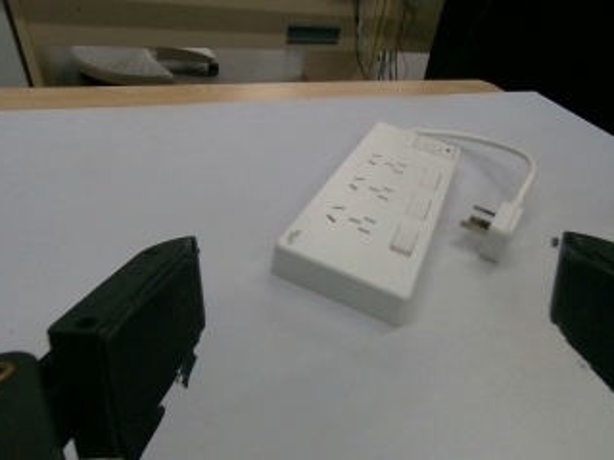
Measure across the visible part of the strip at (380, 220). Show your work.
True size ≈ 8.4 cm
Endpoints: (313, 198), (430, 237)
Apparent size = √((430 - 313)² + (237 - 198)²) = 123 px
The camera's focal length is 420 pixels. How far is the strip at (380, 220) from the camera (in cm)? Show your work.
Distance from the camera = focal length × true size / apparent size = 420 × 8.4 / 123 = 28.7 cm
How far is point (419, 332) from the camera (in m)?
0.247
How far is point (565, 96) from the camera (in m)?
1.099
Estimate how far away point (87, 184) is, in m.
0.298
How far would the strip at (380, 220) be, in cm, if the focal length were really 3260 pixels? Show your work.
Distance from the camera = focal length × true size / apparent size = 3260 × 8.4 / 123 = 222.6 cm
